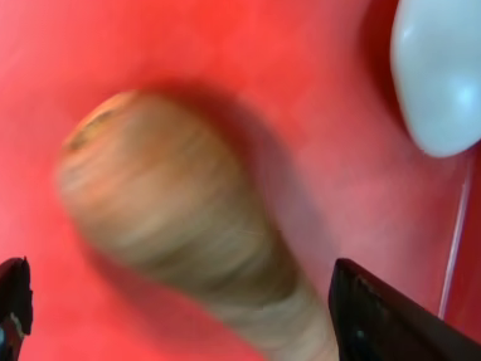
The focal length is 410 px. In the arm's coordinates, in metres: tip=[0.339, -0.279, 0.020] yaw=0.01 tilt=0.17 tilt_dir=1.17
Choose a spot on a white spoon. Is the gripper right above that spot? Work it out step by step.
White spoon: at (458, 47)
Going straight down, the gripper lands at: (176, 243)
Offset right in the image ≈ 0.070 m
Offset up in the image ≈ 0.052 m
Image right, in the arm's axes = (cos(yaw), sin(yaw)) = (cos(0.01), sin(0.01)) = (1.000, 0.010)
Image up, in the arm's axes = (-sin(yaw), cos(yaw)) = (-0.010, 1.000)
Move = offset right · image right + offset up · image up = 0.070 · (1.000, 0.010) + 0.052 · (-0.010, 1.000) = (0.069, 0.053) m
Goal = tip + move = (0.339, -0.279) + (0.069, 0.053) = (0.408, -0.226) m
Length of the move = √(0.069² + 0.053²) = 0.087 m
Lined up (within 0.02 m)? 0.087 ≥ 0.02, so no
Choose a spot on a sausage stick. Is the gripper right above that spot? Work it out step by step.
Sausage stick: at (183, 237)
Going straight down, the gripper lands at: (176, 243)
Offset right in the image ≈ 0.002 m
Offset up in the image ≈ 0.001 m
Image right, in the arm's axes = (cos(yaw), sin(yaw)) = (cos(0.01), sin(0.01)) = (1.000, 0.010)
Image up, in the arm's axes = (-sin(yaw), cos(yaw)) = (-0.010, 1.000)
Move = offset right · image right + offset up · image up = 0.002 · (1.000, 0.010) + 0.001 · (-0.010, 1.000) = (0.002, 0.001) m
Goal = tip + move = (0.339, -0.279) + (0.002, 0.001) = (0.341, -0.278) m
Length of the move = √(0.002² + 0.001²) = 0.002 m
Lined up (within 0.02 m)? 0.002 < 0.02, so yes
